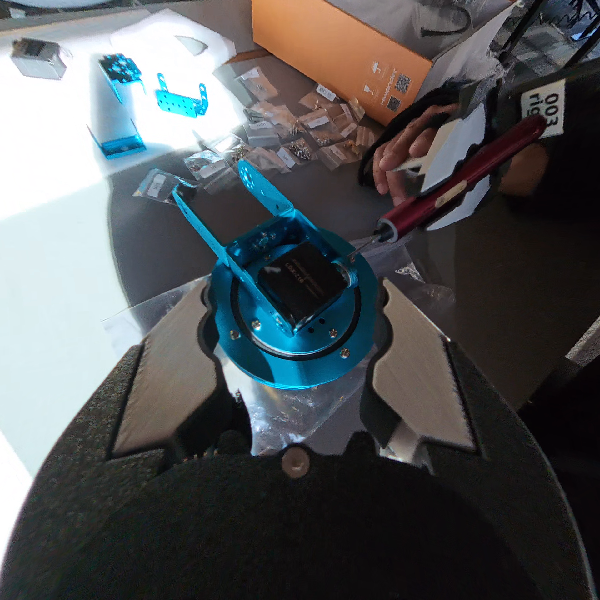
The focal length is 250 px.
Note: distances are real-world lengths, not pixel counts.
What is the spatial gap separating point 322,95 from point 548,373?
18.08 inches

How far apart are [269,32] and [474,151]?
38.8cm

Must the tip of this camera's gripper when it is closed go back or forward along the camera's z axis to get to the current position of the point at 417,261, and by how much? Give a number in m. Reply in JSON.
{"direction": "forward", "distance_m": 0.138}

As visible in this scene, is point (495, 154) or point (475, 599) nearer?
point (475, 599)

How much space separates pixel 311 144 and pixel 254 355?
30.6 cm

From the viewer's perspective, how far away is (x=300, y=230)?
18.4 centimetres

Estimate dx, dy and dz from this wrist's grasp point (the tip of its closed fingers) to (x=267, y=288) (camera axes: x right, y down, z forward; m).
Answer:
(-0.021, 0.007, 0.005)

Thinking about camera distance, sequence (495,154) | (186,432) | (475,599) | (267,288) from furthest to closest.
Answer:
(495,154), (267,288), (186,432), (475,599)

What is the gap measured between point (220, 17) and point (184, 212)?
46.9 centimetres

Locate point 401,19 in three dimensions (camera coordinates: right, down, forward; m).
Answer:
(0.152, -0.419, 0.376)

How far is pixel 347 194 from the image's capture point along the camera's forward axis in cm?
31.4

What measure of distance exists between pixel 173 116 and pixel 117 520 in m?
0.403

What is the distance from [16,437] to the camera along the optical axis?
0.181m

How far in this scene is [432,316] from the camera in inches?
10.54

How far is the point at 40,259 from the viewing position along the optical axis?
230mm

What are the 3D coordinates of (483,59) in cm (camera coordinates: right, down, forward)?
(29.6, -38.8, 40.5)

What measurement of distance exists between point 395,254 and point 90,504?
11.76 inches

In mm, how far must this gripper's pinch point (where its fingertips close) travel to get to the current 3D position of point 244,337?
55

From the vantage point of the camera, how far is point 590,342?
4.053 ft

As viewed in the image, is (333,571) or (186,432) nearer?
(333,571)

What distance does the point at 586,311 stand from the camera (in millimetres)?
301

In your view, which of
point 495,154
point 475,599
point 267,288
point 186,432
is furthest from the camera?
point 495,154

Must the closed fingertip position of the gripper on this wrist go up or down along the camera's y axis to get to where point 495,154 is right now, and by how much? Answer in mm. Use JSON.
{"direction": "up", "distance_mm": 94}

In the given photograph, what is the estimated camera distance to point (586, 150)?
10.39 inches

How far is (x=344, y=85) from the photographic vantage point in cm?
36.5

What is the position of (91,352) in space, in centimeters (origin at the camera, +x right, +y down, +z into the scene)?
(-17.2, 4.4, 20.8)

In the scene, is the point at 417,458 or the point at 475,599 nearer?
the point at 475,599
